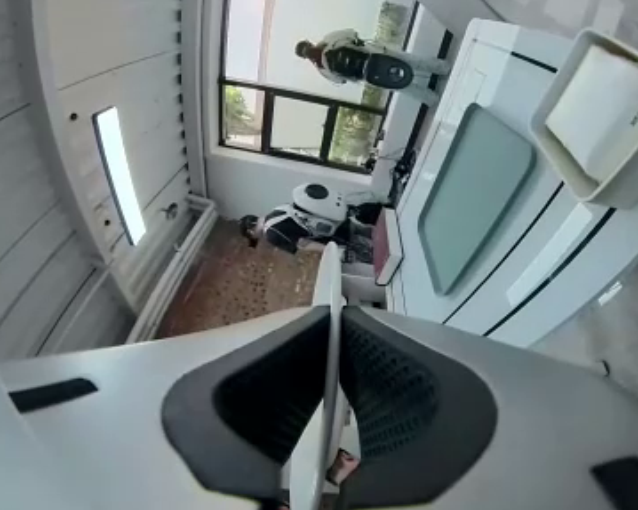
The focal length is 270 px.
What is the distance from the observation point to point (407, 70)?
1995 mm

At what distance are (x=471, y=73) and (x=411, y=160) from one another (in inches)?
104.30

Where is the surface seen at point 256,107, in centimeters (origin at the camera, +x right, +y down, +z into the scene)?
(-87.2, -191.5, 317.6)

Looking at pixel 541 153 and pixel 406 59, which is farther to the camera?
pixel 406 59

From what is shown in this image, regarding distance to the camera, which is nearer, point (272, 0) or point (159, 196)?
point (272, 0)

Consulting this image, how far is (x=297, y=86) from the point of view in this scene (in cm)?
289.4

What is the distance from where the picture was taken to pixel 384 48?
6.725 feet

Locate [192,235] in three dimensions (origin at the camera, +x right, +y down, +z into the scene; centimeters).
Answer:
(-168.3, -20.7, 348.4)

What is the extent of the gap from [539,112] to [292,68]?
131.07 inches

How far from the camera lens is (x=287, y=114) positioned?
3.211m

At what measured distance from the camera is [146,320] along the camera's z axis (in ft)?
8.645

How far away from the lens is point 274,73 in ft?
9.217

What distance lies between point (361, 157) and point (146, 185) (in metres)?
2.776

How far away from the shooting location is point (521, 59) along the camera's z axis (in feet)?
0.932

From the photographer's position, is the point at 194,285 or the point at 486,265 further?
the point at 194,285

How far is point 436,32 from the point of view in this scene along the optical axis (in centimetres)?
193.5

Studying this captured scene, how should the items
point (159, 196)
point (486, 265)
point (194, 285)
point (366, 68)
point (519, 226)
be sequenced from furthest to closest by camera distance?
point (194, 285) → point (159, 196) → point (366, 68) → point (486, 265) → point (519, 226)

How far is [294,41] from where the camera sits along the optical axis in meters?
2.492

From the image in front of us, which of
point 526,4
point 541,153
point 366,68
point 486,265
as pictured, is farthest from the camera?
point 366,68

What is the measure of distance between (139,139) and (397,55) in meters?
2.756

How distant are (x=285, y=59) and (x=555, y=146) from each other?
338.4 cm

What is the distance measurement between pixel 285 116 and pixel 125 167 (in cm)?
215.5

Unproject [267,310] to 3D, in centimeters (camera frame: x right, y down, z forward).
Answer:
(-65.1, 70.8, 350.4)
